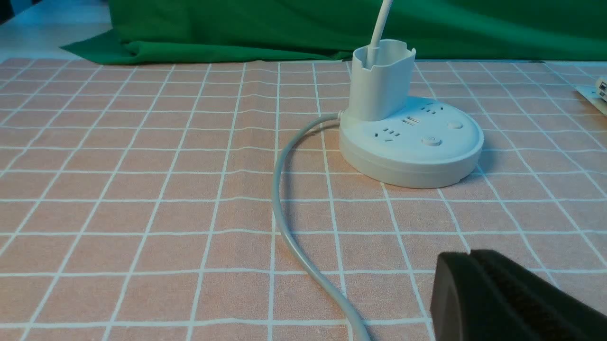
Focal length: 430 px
Between pixel x=471, y=214 and pixel x=73, y=84, the nearer to the camera turns out to be pixel x=471, y=214.
Looking at pixel x=417, y=130 and pixel x=61, y=66, what sits nearer the lens is pixel x=417, y=130.
From the viewpoint of this photo, pixel x=17, y=196 is 36.6 centimetres away.
